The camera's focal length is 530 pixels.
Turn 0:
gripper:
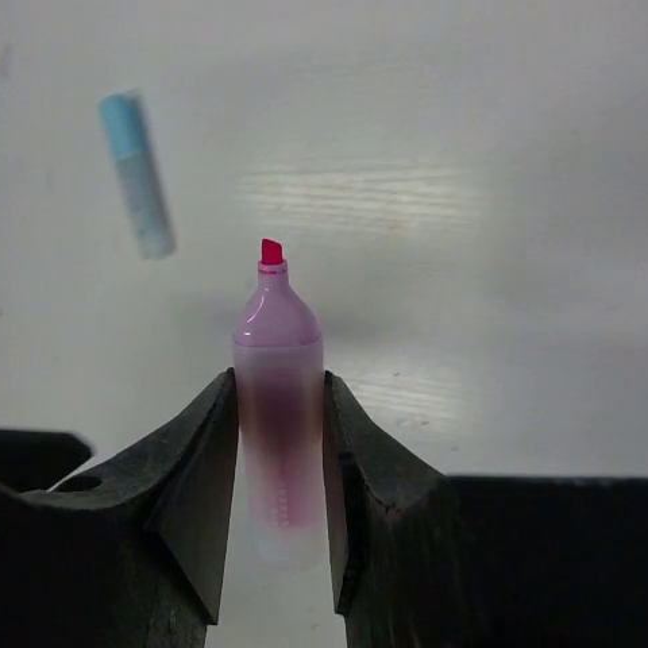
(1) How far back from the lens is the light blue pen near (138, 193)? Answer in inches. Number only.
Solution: 15.1
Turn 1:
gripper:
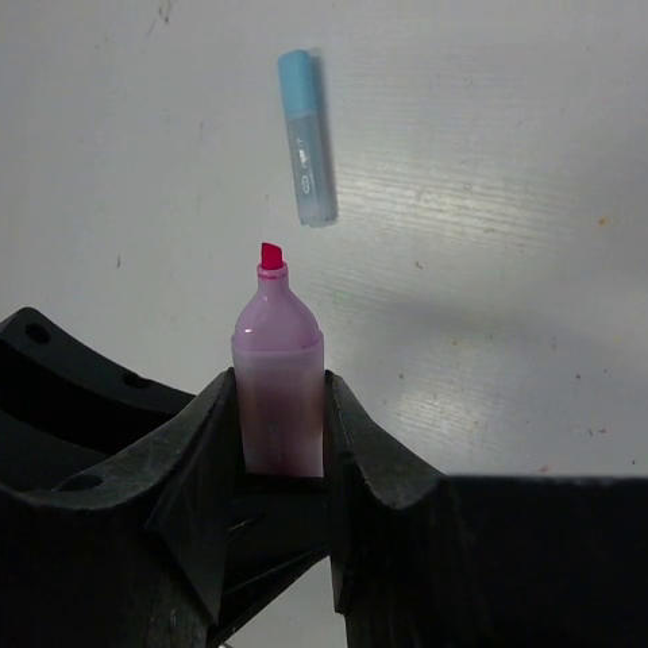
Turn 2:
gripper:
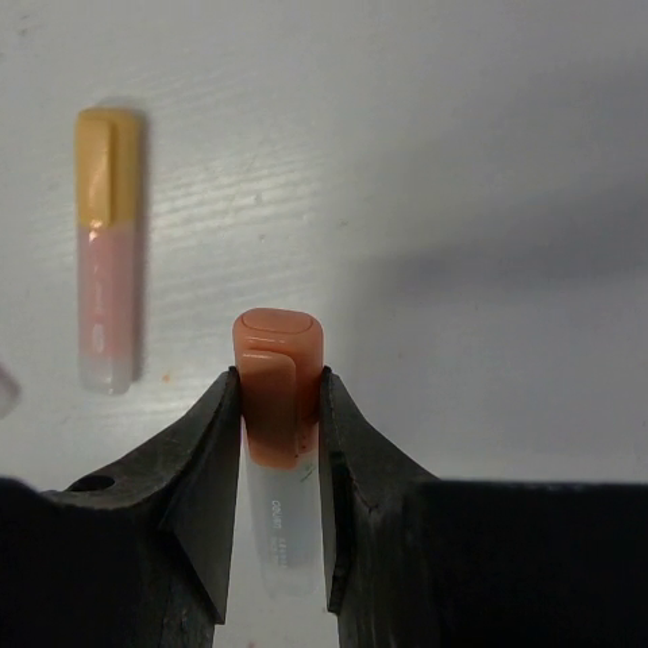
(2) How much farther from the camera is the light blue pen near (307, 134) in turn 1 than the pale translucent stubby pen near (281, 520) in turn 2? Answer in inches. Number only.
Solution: 7.7
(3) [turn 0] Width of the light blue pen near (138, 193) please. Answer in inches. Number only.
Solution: 1.1
